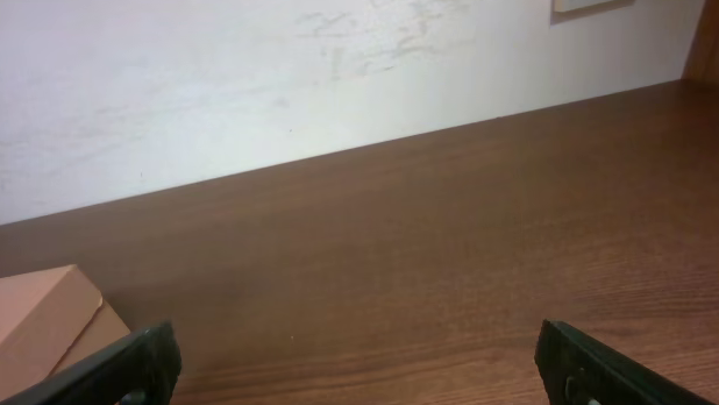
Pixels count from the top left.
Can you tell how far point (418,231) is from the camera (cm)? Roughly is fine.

41 centimetres.

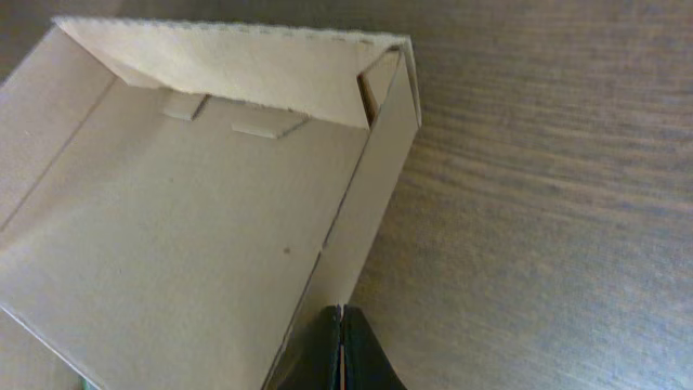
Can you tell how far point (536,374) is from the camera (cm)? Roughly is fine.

15 centimetres.

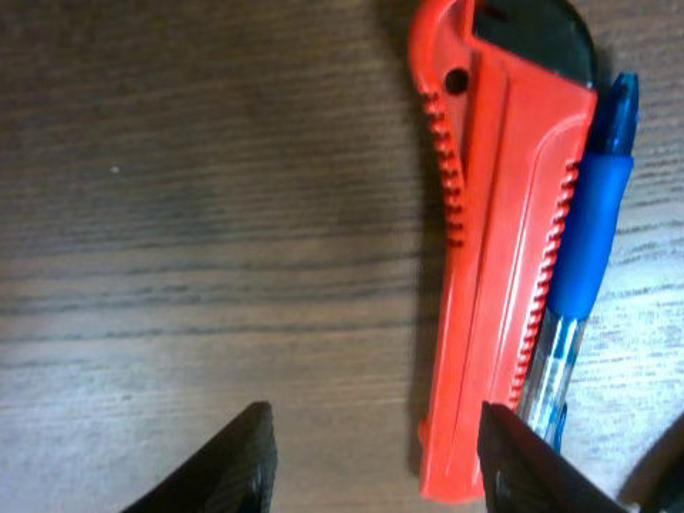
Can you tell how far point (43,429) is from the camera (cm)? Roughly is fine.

16 centimetres.

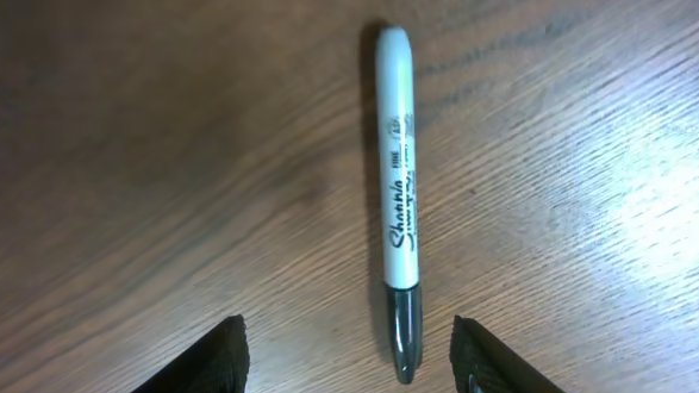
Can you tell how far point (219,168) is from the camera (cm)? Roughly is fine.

14 centimetres.

